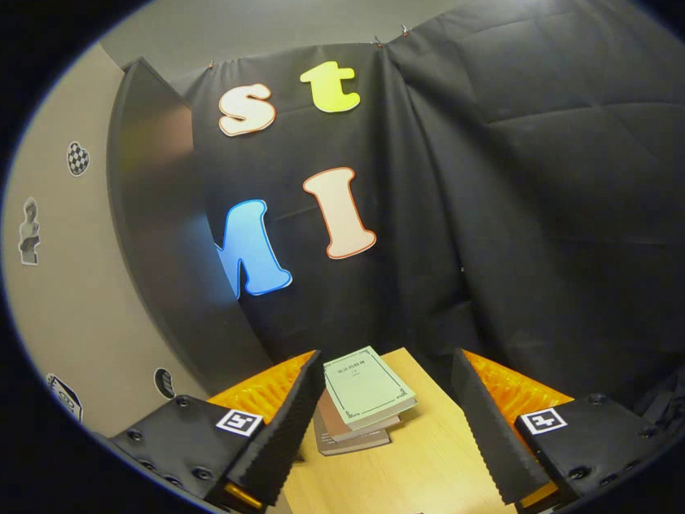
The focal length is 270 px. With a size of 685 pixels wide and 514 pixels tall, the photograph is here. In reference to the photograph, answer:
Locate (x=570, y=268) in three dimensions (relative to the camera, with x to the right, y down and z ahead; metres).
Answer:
(0.542, 0.038, 0.451)

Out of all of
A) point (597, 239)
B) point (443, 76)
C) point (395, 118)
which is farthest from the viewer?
point (395, 118)

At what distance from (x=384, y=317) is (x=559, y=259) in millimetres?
615

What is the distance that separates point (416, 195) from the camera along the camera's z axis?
798 mm

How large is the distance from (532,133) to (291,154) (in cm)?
70.5

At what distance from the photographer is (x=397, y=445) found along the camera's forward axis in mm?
441

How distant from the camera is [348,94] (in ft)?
2.661

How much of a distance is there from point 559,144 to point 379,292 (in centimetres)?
74.3

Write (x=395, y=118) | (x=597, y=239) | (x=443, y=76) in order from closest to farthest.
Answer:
(x=597, y=239)
(x=443, y=76)
(x=395, y=118)

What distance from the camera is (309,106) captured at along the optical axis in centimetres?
77.5

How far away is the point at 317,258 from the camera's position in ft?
2.676

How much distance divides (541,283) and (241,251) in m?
0.840

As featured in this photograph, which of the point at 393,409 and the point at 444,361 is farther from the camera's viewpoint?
the point at 444,361

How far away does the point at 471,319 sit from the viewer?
2.609 feet

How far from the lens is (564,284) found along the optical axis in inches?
18.71

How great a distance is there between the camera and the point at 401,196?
81.6cm

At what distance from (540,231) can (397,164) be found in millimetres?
511

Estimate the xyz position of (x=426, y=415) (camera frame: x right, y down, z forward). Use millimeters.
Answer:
(182, 440, 503)

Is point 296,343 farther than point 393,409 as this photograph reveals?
Yes

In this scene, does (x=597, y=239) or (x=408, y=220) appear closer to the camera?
(x=597, y=239)

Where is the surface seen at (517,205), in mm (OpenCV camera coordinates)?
(437, -148, 539)

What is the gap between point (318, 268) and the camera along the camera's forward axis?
0.817 meters

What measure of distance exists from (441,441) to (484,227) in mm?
634
